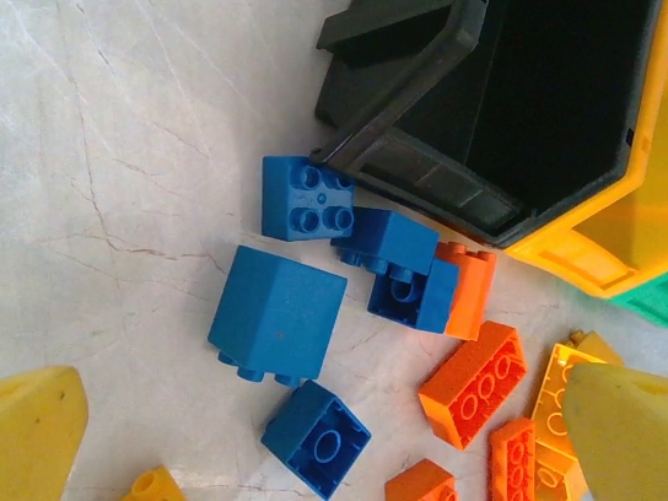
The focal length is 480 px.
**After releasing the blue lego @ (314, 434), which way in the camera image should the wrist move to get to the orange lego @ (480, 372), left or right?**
right

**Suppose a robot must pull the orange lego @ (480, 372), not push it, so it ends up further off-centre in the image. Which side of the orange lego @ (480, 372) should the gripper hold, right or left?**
right

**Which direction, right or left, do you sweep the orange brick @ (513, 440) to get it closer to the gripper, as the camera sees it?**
left

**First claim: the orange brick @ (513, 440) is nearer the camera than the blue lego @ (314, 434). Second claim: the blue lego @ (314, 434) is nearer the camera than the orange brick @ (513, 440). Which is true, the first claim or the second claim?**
the second claim

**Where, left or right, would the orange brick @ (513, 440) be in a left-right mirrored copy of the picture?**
left

